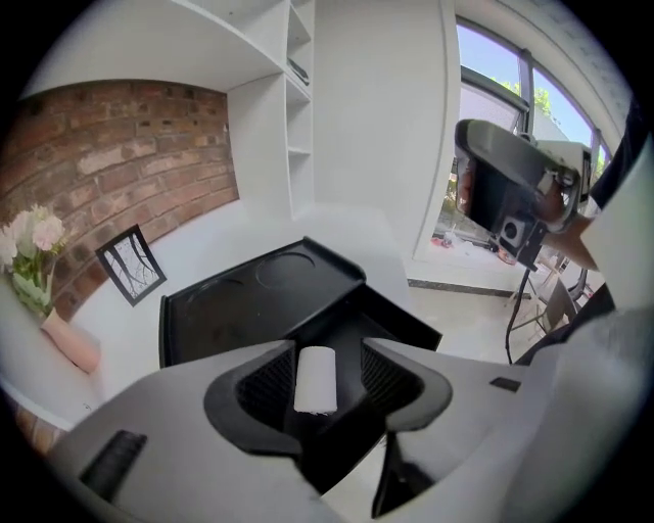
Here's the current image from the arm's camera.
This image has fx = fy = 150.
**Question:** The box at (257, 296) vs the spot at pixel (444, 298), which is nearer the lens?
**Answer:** The box at (257, 296)

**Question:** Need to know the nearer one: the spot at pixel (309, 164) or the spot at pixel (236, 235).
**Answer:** The spot at pixel (236, 235)

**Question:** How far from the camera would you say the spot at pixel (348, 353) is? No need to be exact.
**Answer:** 177 mm

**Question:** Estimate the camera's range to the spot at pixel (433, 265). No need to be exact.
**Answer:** 1023 mm

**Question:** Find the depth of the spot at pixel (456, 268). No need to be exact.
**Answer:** 971 mm

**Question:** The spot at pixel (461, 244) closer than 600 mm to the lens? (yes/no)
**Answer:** No

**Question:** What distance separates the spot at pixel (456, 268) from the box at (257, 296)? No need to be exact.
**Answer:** 1322 mm

